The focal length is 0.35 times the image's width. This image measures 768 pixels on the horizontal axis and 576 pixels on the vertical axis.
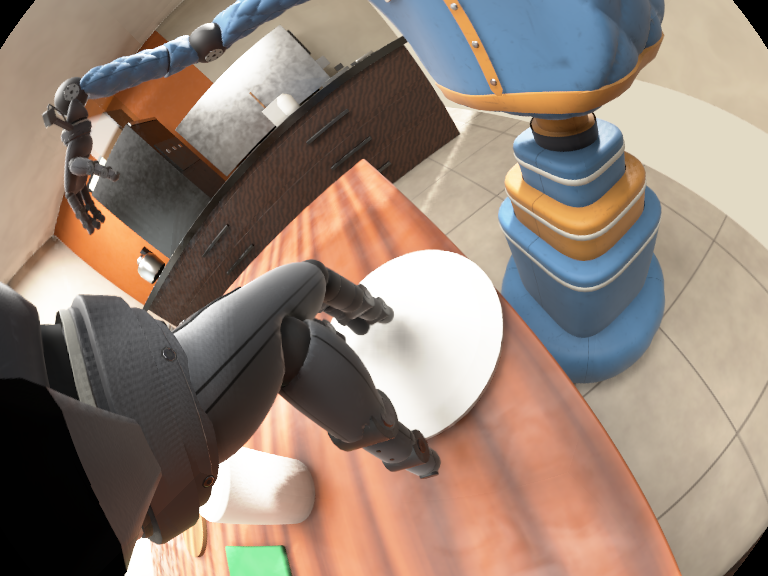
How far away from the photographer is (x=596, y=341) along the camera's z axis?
538 mm

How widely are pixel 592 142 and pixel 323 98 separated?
1.687 meters

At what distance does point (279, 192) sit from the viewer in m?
1.797

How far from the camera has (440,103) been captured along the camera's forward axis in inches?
66.54

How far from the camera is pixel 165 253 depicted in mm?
1835

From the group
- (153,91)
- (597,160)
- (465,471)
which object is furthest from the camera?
(153,91)

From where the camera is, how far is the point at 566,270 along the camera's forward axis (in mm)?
426

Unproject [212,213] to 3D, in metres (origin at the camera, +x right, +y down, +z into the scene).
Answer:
(-1.281, -0.557, 1.707)

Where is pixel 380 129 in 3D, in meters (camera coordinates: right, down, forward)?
(-0.025, -1.129, 1.718)

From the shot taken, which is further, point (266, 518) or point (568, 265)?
point (568, 265)

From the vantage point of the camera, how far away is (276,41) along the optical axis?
1.373 metres

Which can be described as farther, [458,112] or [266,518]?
[458,112]

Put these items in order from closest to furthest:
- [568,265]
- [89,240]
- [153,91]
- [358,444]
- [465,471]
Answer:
[358,444] → [465,471] → [568,265] → [153,91] → [89,240]

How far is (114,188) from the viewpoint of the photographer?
1.319 meters

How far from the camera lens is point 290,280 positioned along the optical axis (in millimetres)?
101

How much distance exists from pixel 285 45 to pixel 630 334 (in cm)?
260.4

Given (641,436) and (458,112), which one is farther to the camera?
(458,112)

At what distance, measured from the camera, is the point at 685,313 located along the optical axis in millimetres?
494

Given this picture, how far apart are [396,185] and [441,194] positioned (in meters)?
0.514

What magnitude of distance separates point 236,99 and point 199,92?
611 mm

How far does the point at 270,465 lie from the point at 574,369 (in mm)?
722

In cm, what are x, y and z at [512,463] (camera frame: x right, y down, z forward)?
(7.7, 10.5, 12.7)

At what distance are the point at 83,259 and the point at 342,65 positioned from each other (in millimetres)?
3856
